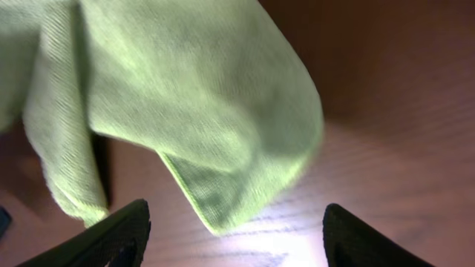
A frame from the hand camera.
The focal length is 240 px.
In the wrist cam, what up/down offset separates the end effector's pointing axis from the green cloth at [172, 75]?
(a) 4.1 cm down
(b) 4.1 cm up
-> (b) 4.1 cm up
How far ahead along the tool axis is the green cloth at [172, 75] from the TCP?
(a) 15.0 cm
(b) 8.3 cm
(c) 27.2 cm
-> (b) 8.3 cm
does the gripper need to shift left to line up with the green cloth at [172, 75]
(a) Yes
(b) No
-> (a) Yes
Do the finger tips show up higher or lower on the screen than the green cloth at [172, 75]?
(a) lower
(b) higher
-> (a) lower
